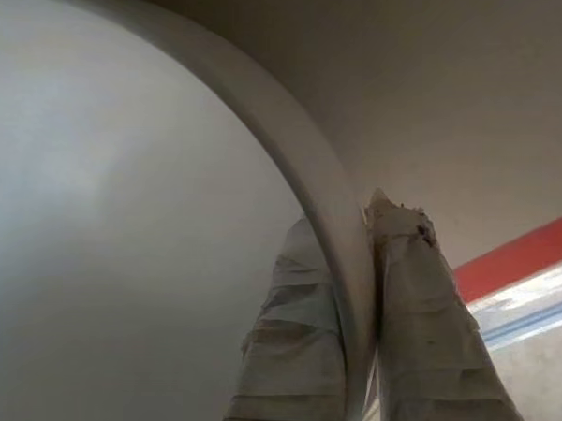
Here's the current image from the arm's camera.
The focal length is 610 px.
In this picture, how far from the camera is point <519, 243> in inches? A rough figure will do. approx. 5 in
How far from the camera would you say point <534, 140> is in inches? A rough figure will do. approx. 5 in
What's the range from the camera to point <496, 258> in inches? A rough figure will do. approx. 6 in
